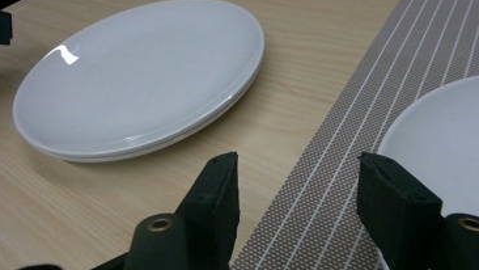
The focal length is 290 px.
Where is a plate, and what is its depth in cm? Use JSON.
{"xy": [139, 80], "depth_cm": 24.8}
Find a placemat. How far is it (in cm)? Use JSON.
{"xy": [306, 268], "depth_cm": 14.2}
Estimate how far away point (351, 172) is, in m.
0.17
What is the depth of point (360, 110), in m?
0.20
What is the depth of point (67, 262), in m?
0.16
